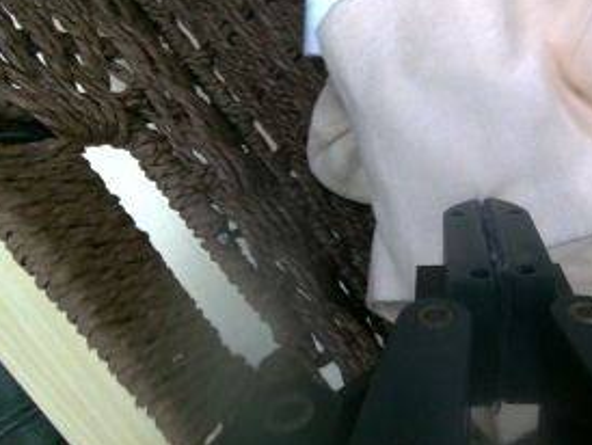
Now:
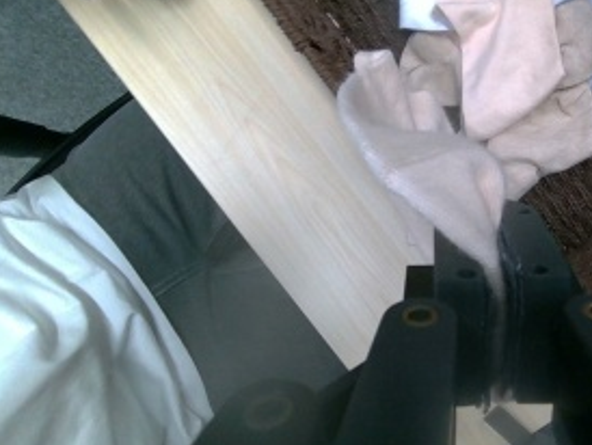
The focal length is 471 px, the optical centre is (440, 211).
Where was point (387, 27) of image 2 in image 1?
[288, 49]
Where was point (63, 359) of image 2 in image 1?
out of view
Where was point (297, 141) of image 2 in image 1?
hidden
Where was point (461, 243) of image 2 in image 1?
moved
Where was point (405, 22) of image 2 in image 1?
[311, 38]
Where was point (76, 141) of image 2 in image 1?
out of view
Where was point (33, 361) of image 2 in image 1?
out of view
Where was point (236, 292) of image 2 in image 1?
hidden
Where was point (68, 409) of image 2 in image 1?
out of view
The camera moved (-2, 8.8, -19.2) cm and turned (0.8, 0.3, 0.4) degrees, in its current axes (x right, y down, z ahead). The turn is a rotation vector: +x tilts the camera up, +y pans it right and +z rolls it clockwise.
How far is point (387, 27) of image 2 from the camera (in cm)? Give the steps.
Same point in image 1: (288, 49)
Lens distortion: small
With the camera's turn undone = (288, 49) rotated by (-0.8, -0.3, -0.4) degrees = (285, 57)
Parallax in x = 285 − 387 = -102 px
Pixels from centre = 285 − 440 = -155 px
Depth = (focal length × move right − pixels from centre × move ahead) ÷ parallax = (471 × (-2) − (-155) × (-19.2)) ÷ (-102) = (-942 − 2976) ÷ (-102) = -3918 ÷ (-102) = 38.4 cm
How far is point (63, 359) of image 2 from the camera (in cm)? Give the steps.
Same point in image 1: out of view, so can't triangulate
Depth by eye ≈ 43.1 cm
